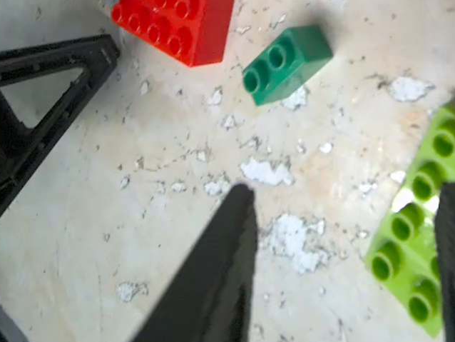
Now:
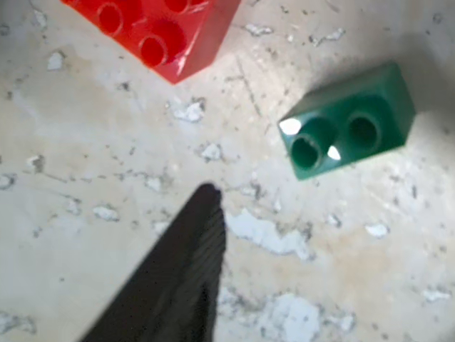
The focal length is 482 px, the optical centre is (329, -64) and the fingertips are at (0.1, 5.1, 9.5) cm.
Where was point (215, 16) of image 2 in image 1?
[211, 21]
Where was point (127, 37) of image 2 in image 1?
[164, 44]
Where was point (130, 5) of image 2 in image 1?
[164, 24]
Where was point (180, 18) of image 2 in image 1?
[188, 23]
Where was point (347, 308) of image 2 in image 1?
[319, 215]
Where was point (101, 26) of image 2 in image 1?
[149, 40]
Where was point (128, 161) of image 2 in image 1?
[187, 144]
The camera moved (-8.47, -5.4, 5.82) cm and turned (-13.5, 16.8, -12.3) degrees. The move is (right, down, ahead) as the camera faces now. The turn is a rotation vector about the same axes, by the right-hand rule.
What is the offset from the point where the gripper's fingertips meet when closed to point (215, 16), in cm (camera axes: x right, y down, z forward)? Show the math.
In image 1: (211, 21)
Lens distortion: small
Corrected for the turn = (211, 21) rotated by (13.5, -16.8, 12.3) degrees = (41, -137)
Disparity in x = 41 - 215 = -174 px
Pixels from centre = 41 - 329 = -288 px
Depth = (focal length · move right - pixels from centre · move ahead) / disparity = (482 · (-8.47) - (-288) · 5.82) / (-174) = (-4082.54 - (-1676.16)) / (-174) = -2406.38 / (-174) = 13.8 cm
Right of the camera = (x - centre x) · depth / focal length = (215 - 329) · 13.8 / 482 = -3.3 cm
Down from the camera = (y - centre y) · depth / focal length = (16 - (-64)) · 13.8 / 482 = 2.3 cm
From the fingertips = (right, down, depth) - fingertips = (-3.3, 2.3, 13.8) - (0.1, 5.1, 9.5) = (-3.4, -2.8, 4.3) cm
If I closed now, would that point be between the fingertips? no
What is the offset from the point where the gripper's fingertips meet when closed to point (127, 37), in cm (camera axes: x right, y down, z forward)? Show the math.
In image 1: (164, 44)
Lens distortion: small
Corrected for the turn = (164, 44) rotated by (13.5, -16.8, 12.3) degrees = (-22, -123)
Disparity in y = -123 - 37 = -160 px
Pixels from centre = -123 - (-64) = -59 px
Depth = (focal length · move down - pixels from centre · move ahead) / disparity = (482 · (-5.4) - (-59) · 5.82) / (-160) = (-2602.8 - (-343.38)) / (-160) = -2259.42 / (-160) = 14.1 cm
Right of the camera ≈ -6.0 cm
Down from the camera ≈ 2.8 cm
From the fingertips = (right, down, depth) - fingertips = (-6.0, 2.8, 14.1) - (0.1, 5.1, 9.5) = (-6.1, -2.3, 4.6) cm
If I closed now, would that point be between the fingertips? no
